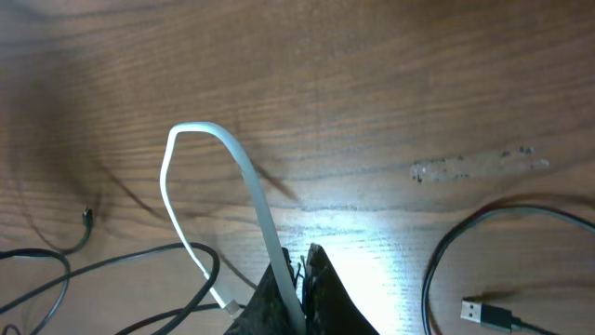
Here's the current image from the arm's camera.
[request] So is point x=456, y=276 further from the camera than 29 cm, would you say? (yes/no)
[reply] no
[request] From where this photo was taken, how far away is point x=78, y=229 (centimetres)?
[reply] 33.4
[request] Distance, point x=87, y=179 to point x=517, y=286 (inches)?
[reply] 15.5
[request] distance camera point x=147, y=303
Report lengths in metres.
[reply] 0.328
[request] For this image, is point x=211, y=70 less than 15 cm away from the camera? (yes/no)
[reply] no
